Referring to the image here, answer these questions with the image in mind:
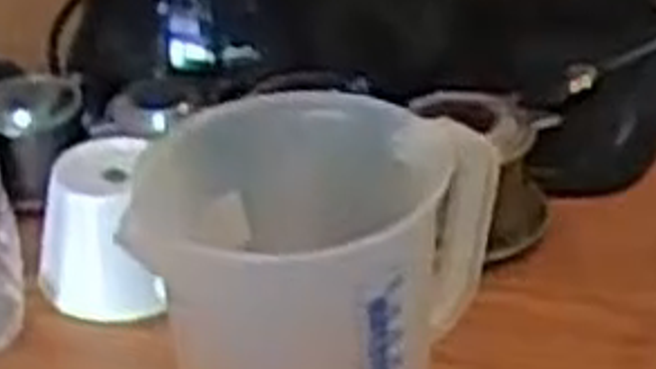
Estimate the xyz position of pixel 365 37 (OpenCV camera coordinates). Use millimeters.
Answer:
(24, -96, 1029)

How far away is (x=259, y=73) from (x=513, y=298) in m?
0.225

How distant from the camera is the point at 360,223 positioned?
0.658 meters

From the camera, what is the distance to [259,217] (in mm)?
665

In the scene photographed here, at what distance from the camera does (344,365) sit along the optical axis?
1.931 ft

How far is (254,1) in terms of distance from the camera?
99.6 centimetres

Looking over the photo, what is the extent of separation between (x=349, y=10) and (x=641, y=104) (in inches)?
7.54

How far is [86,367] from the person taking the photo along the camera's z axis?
0.761 meters

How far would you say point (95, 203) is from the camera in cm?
77.4

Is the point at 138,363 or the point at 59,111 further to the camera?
the point at 59,111

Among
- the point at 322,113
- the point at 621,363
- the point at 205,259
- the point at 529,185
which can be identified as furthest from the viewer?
the point at 529,185

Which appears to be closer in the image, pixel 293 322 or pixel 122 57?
pixel 293 322

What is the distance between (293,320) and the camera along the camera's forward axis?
22.52 inches

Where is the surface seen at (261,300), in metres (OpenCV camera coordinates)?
(-0.024, 0.042, 0.564)

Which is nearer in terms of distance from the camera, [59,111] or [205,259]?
[205,259]

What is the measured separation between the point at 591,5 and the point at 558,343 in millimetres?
405

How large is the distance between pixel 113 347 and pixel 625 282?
0.838ft

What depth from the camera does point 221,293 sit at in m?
0.566

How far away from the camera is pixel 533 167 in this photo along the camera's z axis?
0.842 metres

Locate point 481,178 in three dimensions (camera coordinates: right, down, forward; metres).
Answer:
(0.060, -0.002, 0.619)

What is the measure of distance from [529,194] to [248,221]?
9.27 inches

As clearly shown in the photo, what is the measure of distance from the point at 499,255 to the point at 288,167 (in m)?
0.210

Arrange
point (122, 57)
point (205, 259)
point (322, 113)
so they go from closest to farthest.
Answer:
point (205, 259) < point (322, 113) < point (122, 57)
